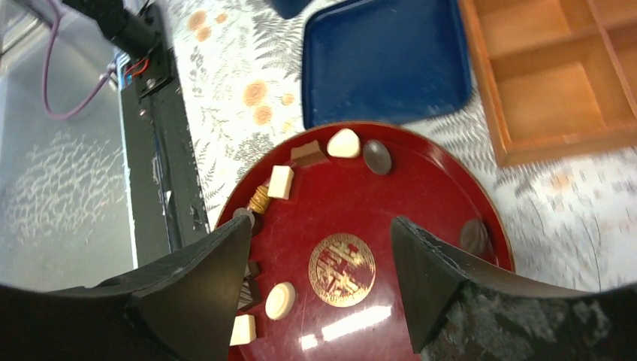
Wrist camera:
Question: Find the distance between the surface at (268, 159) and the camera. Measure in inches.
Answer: 14.7 inches or so.

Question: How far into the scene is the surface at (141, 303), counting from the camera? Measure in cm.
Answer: Depth: 6.1 centimetres.

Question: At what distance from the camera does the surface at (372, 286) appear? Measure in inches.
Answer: 12.1 inches from the camera.

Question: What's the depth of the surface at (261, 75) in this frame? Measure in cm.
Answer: It's 44.6 centimetres away.

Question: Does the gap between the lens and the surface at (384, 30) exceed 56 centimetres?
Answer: no

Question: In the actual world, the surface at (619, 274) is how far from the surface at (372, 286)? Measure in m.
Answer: It's about 0.192 metres.

